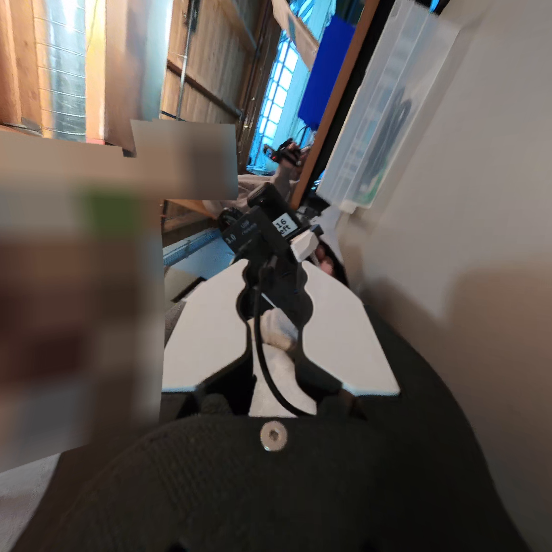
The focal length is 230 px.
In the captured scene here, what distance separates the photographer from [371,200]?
0.43 meters

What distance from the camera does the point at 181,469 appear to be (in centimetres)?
4.5

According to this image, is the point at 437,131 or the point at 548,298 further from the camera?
the point at 437,131

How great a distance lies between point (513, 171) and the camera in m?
0.14

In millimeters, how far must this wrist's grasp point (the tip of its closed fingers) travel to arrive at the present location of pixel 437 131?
285

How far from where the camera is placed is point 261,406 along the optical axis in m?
0.29

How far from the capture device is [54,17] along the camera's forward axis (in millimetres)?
1424

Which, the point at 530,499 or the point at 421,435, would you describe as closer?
the point at 421,435

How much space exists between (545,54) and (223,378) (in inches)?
10.91

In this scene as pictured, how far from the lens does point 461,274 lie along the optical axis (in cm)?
14.9

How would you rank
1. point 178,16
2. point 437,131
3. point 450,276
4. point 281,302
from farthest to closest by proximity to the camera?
point 178,16 > point 437,131 > point 281,302 > point 450,276

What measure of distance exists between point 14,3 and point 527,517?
11.176 feet

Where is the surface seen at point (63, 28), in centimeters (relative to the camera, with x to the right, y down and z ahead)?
(-134.5, -156.5, 146.4)

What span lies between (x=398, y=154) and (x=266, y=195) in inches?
10.05

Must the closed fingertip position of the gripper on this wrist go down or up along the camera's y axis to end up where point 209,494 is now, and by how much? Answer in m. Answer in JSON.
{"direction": "down", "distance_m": 0.047}

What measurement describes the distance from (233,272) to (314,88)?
0.95 meters

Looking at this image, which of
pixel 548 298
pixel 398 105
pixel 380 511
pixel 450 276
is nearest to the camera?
pixel 380 511

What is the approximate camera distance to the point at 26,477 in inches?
7.66

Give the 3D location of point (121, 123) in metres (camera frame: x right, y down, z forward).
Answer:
(-1.439, -1.415, 2.152)

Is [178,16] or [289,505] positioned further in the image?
[178,16]

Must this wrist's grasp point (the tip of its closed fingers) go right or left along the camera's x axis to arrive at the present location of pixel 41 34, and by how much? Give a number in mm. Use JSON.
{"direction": "left", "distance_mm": 1475}

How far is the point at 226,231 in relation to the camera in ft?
0.76

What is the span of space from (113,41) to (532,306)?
10.130 ft

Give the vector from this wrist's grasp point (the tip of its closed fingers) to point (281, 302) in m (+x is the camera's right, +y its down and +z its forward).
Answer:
(0.006, 0.036, 0.101)

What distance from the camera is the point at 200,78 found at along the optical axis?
12.107 feet

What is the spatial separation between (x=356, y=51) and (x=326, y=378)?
86.7cm

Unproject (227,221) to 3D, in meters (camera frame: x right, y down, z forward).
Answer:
(-0.050, -0.056, 0.241)
